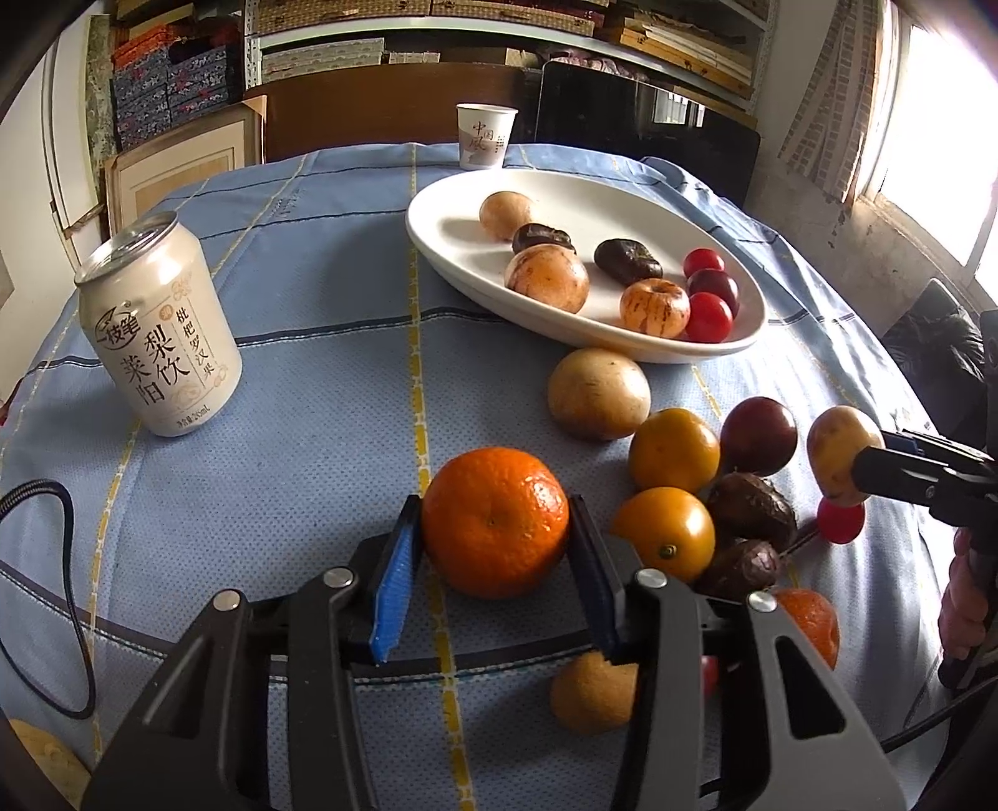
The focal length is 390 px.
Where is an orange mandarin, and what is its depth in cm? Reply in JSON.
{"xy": [496, 521], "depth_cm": 9.8}
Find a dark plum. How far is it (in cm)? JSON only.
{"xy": [758, 434], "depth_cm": 14.1}
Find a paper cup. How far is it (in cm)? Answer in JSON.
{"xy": [487, 135], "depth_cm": 36.1}
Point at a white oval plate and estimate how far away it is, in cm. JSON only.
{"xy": [624, 221], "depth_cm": 31.3}
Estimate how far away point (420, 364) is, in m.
0.182
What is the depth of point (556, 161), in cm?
46.5
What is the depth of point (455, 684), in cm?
9.8
